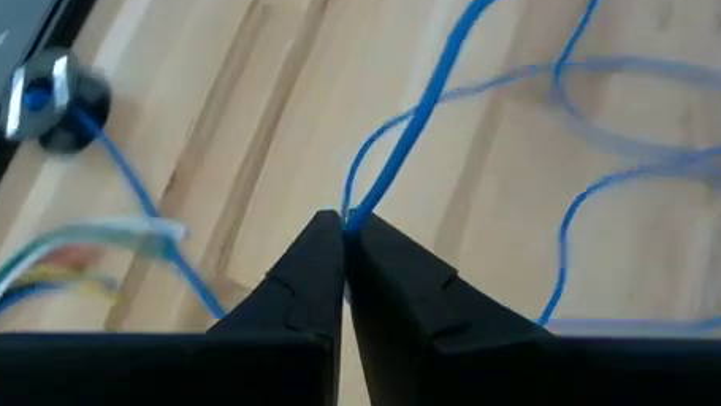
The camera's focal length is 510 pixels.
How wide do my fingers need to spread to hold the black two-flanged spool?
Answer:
7.0 cm.
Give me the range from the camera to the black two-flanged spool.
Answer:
34.2 cm.
